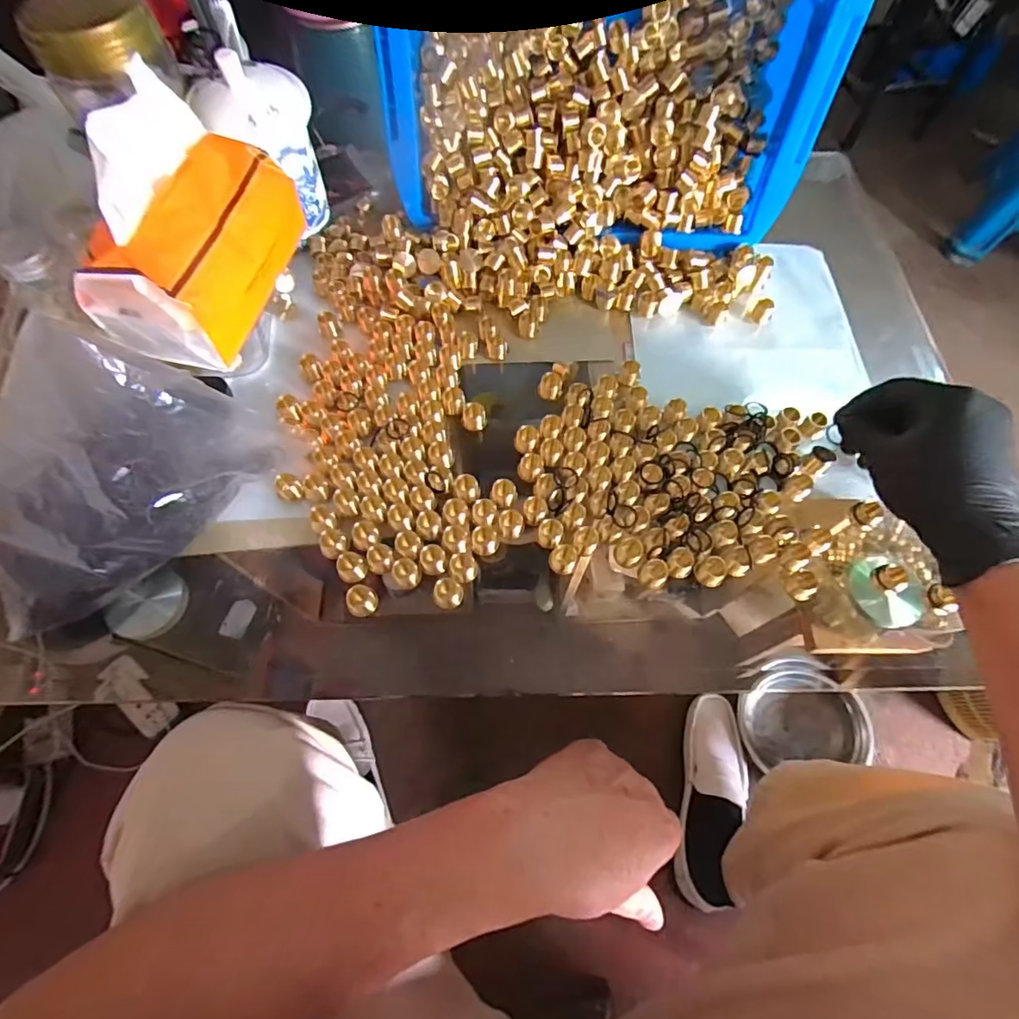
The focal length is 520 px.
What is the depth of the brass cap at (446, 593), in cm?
37.3
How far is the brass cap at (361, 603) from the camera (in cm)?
36.7
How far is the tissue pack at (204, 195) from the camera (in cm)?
35.4
